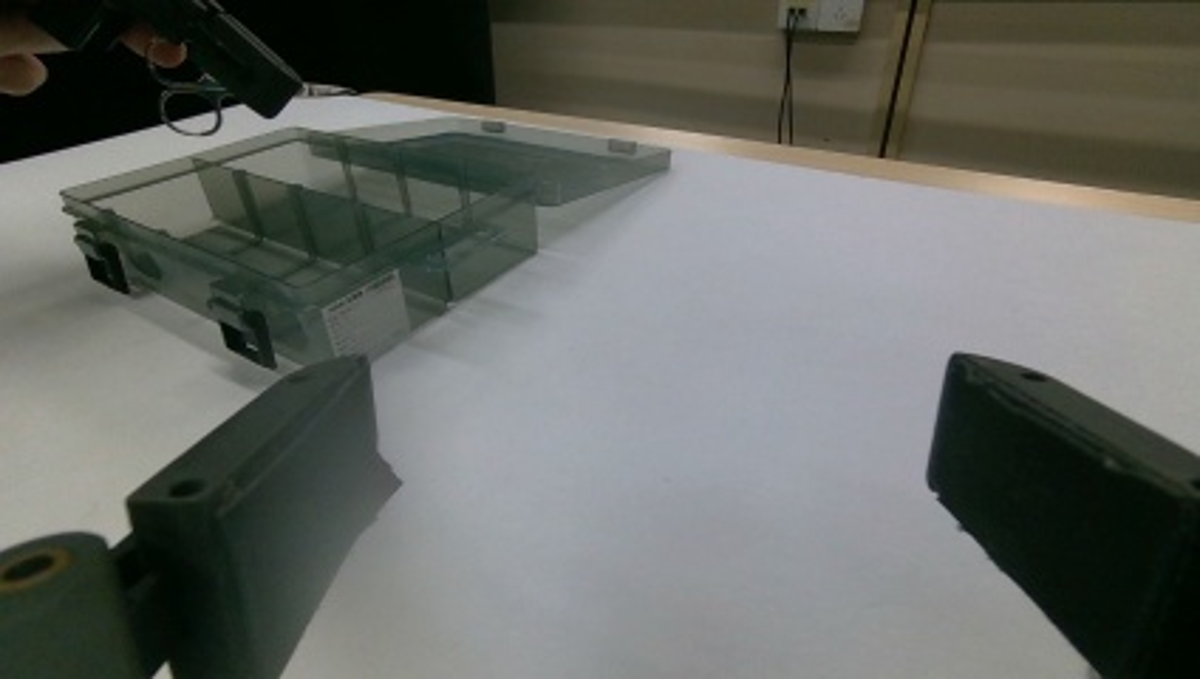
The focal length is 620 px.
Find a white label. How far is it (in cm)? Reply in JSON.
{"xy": [369, 326], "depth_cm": 23.3}
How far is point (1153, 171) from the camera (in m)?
1.224
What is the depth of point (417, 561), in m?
0.164
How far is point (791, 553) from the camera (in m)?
0.161
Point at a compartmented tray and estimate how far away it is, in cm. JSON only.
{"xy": [318, 236], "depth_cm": 30.3}
